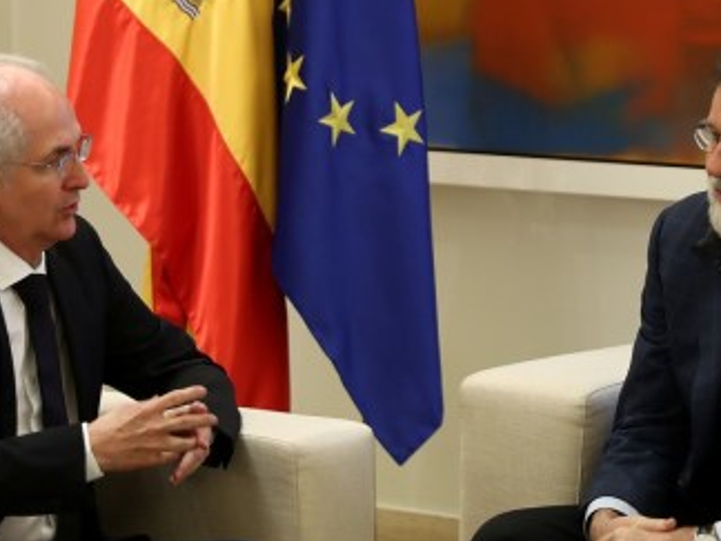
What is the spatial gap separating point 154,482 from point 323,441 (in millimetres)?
328

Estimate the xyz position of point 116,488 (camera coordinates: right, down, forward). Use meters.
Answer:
(-0.40, 0.35, 3.84)

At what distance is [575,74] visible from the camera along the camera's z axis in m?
4.99

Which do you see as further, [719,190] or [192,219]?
[192,219]

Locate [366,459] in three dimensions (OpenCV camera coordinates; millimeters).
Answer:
(9, 297, 3699)

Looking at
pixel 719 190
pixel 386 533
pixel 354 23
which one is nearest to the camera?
pixel 719 190

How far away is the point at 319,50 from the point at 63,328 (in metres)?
1.04

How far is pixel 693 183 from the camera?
15.8ft

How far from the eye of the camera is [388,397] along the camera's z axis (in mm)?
4516

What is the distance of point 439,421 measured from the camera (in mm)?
4536

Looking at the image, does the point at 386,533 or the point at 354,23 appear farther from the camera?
the point at 386,533

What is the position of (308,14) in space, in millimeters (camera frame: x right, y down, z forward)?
(-100, -488, 4479)

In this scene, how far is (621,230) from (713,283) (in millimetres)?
1363

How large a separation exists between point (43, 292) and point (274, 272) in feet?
3.31

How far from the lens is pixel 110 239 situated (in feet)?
18.9

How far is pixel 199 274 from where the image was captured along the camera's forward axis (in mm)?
4578

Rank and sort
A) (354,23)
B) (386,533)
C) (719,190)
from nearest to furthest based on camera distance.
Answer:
(719,190) < (354,23) < (386,533)

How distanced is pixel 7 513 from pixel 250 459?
0.41 metres

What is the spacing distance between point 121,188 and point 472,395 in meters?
1.02

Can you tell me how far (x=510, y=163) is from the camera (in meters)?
5.07

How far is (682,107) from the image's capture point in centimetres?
485

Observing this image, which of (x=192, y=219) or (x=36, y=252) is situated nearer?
(x=36, y=252)

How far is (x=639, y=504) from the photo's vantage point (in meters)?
3.60
